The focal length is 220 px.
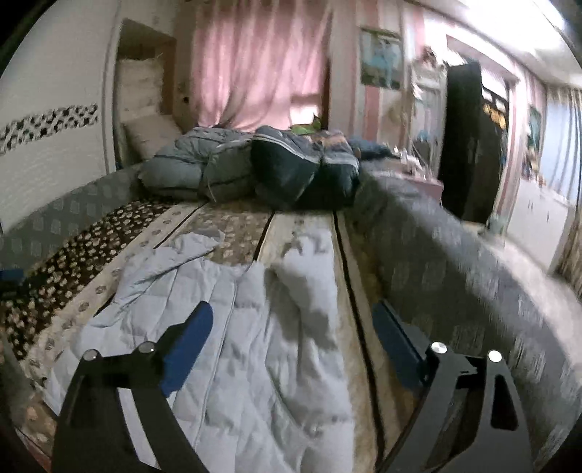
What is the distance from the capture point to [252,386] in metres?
0.324

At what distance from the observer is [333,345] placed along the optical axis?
0.368 metres

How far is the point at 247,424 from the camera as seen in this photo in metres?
0.261

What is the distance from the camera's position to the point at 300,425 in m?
0.255

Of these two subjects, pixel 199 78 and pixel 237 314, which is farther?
pixel 199 78

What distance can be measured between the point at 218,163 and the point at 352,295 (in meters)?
1.018

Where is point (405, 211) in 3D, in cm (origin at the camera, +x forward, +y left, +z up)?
(59.3, -33.0, 8.3)

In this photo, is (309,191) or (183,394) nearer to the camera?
(183,394)

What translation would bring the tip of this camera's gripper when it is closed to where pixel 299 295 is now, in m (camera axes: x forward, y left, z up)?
(0.340, -0.016, -0.081)

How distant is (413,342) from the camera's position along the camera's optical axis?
0.075 meters

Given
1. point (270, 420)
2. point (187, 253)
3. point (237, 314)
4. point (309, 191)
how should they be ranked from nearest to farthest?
point (270, 420) → point (237, 314) → point (187, 253) → point (309, 191)

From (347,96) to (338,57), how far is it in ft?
1.274

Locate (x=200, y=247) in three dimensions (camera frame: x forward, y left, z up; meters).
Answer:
(0.696, 0.299, -0.023)

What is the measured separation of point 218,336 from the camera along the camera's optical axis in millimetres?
405

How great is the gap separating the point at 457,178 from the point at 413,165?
79.2cm

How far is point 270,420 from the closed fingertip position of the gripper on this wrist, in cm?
28.6

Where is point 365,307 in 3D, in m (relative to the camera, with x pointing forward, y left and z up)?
(0.525, -0.184, -0.170)

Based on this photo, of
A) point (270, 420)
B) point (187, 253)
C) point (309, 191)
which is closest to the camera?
point (270, 420)

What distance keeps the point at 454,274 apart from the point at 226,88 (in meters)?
2.097

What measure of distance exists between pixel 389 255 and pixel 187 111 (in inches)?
83.06

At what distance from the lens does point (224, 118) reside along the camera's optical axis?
1.685m

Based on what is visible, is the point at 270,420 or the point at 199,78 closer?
the point at 270,420

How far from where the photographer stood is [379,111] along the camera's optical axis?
5.572ft

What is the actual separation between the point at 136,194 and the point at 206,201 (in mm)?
557

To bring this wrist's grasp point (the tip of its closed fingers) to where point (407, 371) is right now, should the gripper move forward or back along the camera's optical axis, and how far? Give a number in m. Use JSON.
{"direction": "back", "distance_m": 0.059}

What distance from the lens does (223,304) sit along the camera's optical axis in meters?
0.497

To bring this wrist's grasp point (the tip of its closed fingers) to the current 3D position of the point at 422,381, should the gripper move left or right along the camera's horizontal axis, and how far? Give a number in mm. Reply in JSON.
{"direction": "right", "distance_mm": 47}
